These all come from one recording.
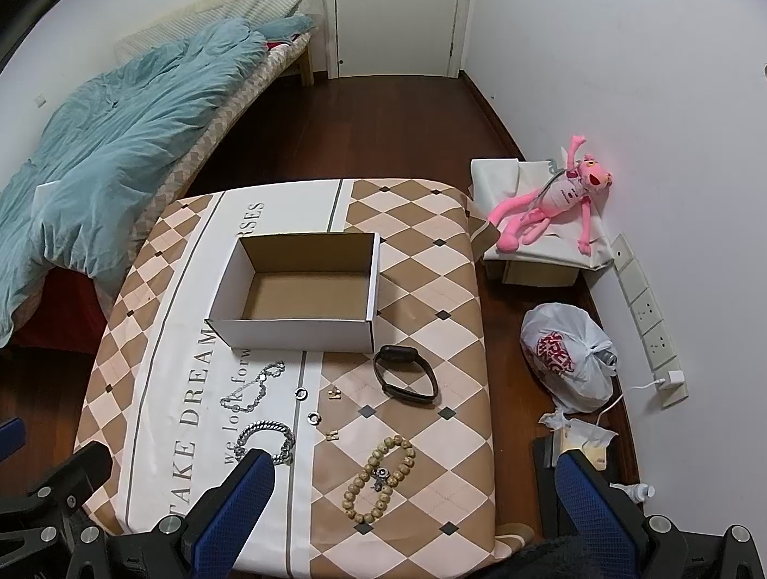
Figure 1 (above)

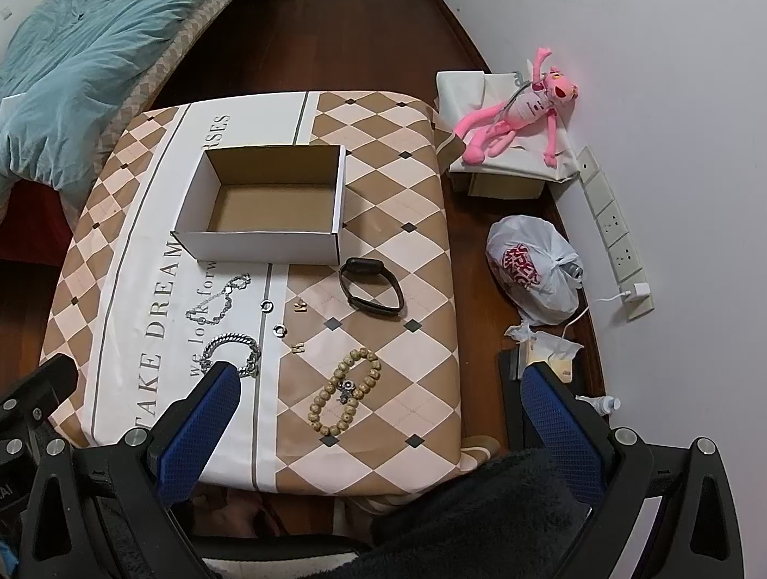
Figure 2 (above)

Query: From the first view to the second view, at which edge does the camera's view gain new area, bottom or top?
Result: bottom
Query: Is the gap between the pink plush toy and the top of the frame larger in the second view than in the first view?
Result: no
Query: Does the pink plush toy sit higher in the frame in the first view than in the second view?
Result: no
